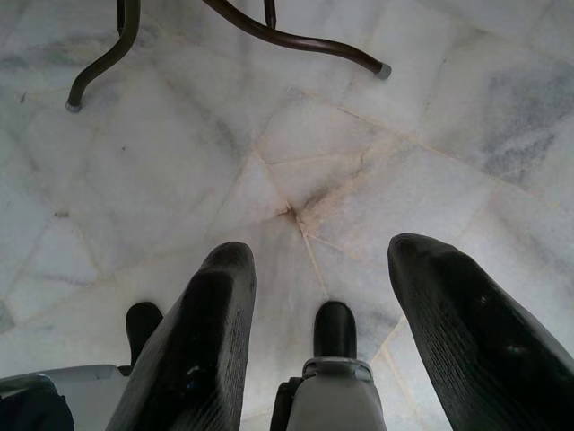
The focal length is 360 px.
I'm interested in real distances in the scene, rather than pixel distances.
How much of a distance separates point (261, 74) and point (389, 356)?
23.04 inches

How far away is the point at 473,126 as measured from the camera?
67.7 centimetres

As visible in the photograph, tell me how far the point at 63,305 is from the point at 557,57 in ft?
3.479

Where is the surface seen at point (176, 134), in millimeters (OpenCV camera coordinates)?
(-228, -162, 739)

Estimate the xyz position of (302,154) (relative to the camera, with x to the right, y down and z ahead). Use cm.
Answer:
(2.8, -11.3, 70.1)

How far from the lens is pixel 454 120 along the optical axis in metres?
0.682

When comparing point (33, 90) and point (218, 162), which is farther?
point (33, 90)

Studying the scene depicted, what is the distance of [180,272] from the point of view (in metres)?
0.692

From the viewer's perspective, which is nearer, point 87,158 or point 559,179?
point 559,179

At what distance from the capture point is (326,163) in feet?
2.272

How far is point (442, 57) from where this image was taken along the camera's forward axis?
0.705 m

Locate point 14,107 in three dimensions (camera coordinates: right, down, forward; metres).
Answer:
(-0.609, -0.238, 0.806)

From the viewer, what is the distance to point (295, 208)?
0.686m

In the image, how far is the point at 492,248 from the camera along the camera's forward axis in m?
0.640

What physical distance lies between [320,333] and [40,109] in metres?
0.762

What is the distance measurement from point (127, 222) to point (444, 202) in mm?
606

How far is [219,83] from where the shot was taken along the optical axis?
74.6 centimetres

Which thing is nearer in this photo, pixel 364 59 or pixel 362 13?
pixel 364 59

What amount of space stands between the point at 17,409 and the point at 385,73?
0.718 meters

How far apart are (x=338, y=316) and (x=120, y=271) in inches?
16.73

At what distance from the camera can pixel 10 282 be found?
0.730 m
